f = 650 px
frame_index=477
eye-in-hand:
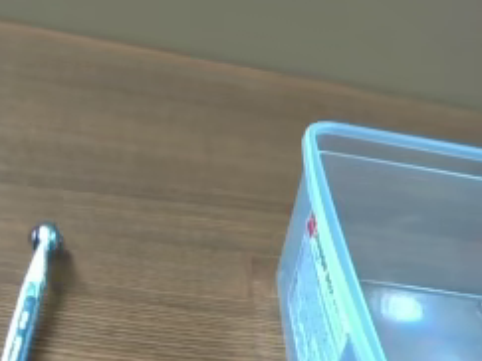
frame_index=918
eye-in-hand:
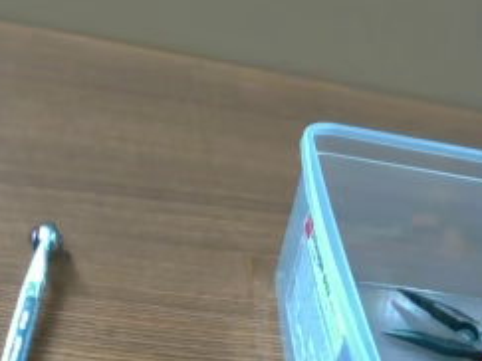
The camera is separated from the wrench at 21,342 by 28.7 cm.
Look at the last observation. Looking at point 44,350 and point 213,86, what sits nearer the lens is point 44,350.
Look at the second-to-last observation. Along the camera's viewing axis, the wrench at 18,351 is 28.2 cm out.
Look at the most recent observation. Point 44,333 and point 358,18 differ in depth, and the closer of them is point 44,333.
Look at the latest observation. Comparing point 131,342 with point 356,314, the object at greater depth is point 131,342.
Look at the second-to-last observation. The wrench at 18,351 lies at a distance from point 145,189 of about 15.7 cm.
